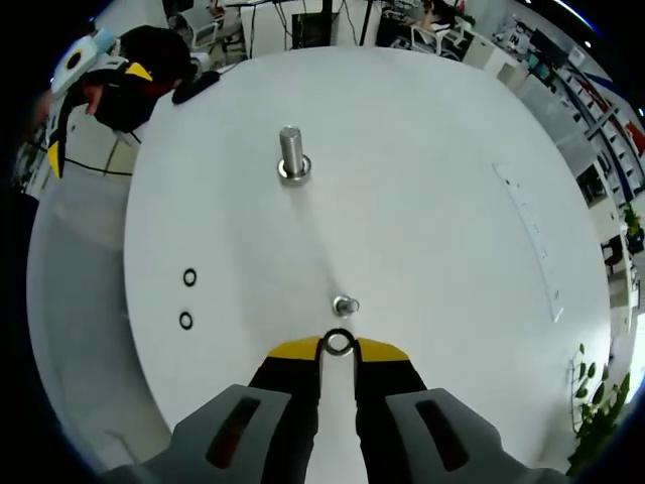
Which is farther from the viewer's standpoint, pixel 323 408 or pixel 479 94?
pixel 479 94

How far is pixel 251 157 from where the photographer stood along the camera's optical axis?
230 mm

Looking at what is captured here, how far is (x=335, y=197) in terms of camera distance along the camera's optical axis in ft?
0.719

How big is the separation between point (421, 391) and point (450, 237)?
19.6cm

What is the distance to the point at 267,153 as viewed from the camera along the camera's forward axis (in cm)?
23.3

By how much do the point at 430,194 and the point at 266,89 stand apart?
0.308 metres

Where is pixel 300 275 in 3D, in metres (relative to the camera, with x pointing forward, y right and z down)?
(0.194, -0.026, 0.026)

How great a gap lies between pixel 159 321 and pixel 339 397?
0.202 m

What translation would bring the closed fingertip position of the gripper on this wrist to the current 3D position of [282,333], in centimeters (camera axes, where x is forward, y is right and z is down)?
(5.2, -4.6, 1.4)

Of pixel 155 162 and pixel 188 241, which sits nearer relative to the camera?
pixel 188 241

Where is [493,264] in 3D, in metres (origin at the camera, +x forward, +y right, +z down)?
(0.209, 0.203, 0.021)

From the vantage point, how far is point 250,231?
203 mm

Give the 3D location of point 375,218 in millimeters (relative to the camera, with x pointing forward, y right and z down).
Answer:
(215, 47, -30)

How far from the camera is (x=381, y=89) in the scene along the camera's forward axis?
0.955 feet

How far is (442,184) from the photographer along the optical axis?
0.235m

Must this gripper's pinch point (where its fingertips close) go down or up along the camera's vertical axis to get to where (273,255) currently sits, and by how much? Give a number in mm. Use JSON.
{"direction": "up", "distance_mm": 54}

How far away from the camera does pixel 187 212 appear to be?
206 millimetres

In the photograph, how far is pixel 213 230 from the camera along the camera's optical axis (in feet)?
0.662

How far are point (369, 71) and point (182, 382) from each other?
22.32 inches

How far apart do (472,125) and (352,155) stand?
0.901 ft

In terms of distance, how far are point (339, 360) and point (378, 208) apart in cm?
15.5

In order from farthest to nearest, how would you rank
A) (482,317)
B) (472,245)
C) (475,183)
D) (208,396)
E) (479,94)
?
(479,94), (475,183), (472,245), (482,317), (208,396)

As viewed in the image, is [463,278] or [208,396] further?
[463,278]

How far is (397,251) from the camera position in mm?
206

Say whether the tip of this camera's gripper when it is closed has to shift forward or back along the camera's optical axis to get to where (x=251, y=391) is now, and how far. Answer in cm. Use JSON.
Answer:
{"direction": "back", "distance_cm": 6.6}

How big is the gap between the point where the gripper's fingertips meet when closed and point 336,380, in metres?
0.072

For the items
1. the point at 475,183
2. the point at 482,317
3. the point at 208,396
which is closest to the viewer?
the point at 208,396
